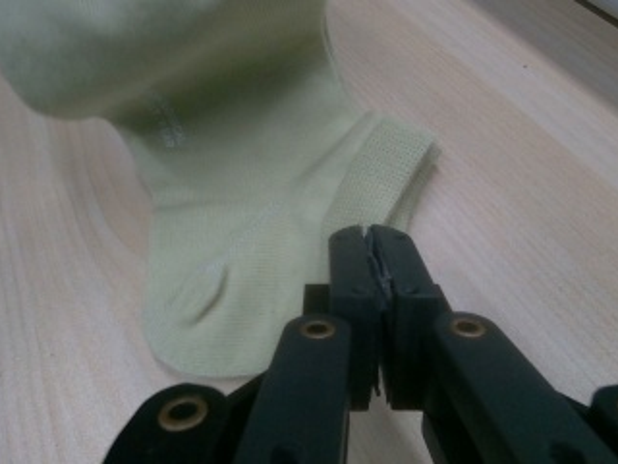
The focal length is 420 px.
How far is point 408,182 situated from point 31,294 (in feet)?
0.41

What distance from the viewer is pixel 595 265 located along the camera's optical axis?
11.5 cm

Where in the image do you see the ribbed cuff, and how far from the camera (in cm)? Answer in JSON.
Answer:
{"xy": [393, 159], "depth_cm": 12.0}

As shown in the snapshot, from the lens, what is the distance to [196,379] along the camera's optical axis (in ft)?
0.35

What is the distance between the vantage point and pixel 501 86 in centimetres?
15.0

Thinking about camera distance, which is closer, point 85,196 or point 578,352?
point 578,352

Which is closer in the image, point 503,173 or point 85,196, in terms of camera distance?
point 503,173

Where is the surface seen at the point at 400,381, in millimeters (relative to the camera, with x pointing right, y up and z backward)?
(15, -25, -70)

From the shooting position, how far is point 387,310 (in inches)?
2.80

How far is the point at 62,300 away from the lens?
0.452 ft

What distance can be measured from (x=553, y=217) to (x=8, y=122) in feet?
0.69

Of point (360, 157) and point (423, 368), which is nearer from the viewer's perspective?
point (423, 368)

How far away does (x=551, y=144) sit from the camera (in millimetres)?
135

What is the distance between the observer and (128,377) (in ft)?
0.40

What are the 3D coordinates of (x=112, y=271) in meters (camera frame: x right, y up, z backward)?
(-0.064, -0.013, -0.140)

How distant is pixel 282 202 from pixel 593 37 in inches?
5.32

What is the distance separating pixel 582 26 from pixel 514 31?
0.03m

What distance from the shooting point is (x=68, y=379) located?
0.12m
